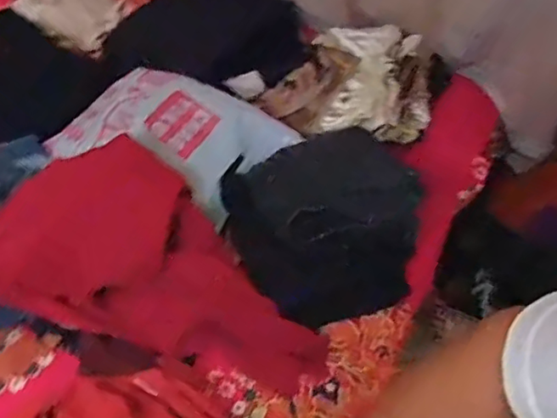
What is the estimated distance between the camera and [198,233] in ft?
2.905

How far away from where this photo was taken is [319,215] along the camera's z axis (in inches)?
40.37

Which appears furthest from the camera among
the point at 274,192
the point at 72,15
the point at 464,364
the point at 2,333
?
the point at 72,15

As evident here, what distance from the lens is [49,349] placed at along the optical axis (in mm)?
833

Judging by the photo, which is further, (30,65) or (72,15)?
(72,15)

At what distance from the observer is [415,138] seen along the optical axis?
1098mm

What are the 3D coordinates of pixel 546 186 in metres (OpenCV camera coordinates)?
(0.633, -0.053, 1.426)

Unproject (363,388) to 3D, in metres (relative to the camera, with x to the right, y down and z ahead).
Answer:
(0.121, 0.255, 0.848)

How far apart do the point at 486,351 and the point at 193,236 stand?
55.4cm

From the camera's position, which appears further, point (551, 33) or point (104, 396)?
point (551, 33)

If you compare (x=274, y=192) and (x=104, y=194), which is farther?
(x=274, y=192)

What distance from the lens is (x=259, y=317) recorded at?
880mm

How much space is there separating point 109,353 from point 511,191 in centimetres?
104.4

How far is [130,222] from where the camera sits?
34.19 inches

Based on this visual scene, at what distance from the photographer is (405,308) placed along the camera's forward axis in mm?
951

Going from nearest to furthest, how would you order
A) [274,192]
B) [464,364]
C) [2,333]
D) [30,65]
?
[464,364] → [2,333] → [274,192] → [30,65]

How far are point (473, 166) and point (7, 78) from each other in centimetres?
89.5

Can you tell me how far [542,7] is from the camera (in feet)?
4.373

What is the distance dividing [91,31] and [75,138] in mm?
451

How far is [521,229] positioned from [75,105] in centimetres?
107.2

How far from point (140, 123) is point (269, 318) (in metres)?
0.367

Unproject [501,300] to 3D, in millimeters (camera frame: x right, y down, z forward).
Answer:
(530, 217, 1431)

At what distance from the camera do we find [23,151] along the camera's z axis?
39.60 inches
